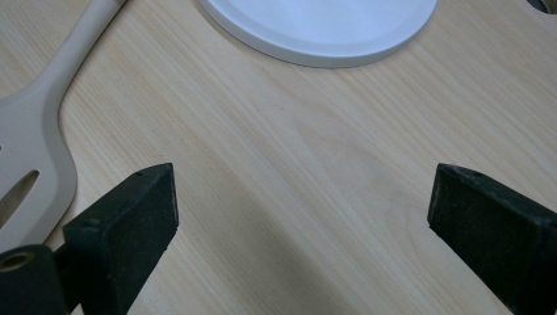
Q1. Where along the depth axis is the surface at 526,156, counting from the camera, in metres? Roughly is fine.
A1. Around 0.21 metres

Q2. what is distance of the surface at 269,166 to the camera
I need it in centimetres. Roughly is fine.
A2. Around 18 centimetres

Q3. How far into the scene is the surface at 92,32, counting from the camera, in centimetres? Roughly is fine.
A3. Around 18 centimetres

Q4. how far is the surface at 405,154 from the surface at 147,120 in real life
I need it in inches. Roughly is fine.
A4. Around 7 inches

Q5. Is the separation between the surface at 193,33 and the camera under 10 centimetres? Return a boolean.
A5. False

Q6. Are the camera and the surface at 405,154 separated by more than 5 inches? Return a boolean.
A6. True

